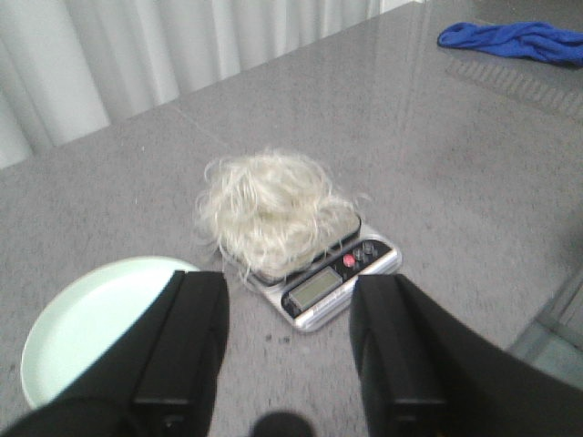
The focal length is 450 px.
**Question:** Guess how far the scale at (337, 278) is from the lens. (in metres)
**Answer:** 0.461 metres

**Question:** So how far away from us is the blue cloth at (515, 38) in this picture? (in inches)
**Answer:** 34.2 inches

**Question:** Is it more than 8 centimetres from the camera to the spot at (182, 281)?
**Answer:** yes

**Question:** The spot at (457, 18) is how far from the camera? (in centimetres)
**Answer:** 100.4 centimetres

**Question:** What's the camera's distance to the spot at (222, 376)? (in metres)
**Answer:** 0.410 metres

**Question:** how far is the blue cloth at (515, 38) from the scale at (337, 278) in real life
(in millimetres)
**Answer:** 682 millimetres

